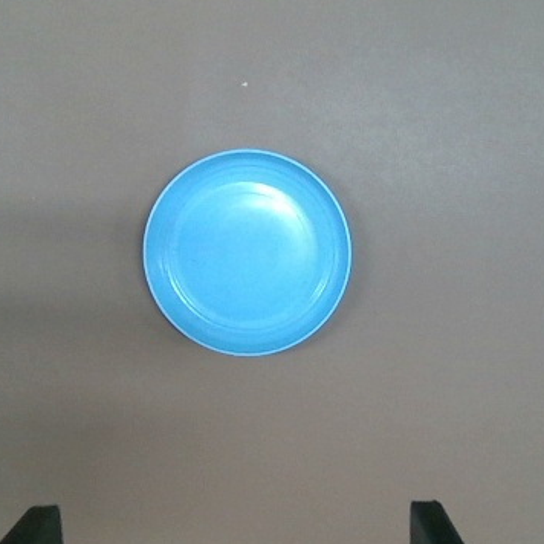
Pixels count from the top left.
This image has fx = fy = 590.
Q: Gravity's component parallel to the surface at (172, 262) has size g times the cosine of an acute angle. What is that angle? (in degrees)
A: 69
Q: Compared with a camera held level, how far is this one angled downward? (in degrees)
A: 80
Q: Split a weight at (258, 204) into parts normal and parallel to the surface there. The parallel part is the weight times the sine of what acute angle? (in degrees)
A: 1
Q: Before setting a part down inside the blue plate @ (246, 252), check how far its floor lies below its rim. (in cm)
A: 1.3
